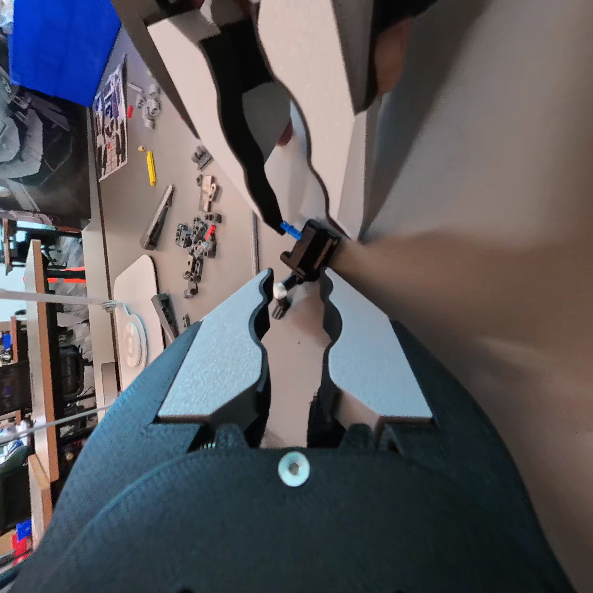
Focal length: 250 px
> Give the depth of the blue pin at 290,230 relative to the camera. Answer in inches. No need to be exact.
6 inches
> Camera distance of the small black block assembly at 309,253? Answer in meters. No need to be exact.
0.15 meters
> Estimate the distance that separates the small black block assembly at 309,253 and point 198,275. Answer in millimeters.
144 millimeters
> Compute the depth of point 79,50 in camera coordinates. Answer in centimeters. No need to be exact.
38 centimeters
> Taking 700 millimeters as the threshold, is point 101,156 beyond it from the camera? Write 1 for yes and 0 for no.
0
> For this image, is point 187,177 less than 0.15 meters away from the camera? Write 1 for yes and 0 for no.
0
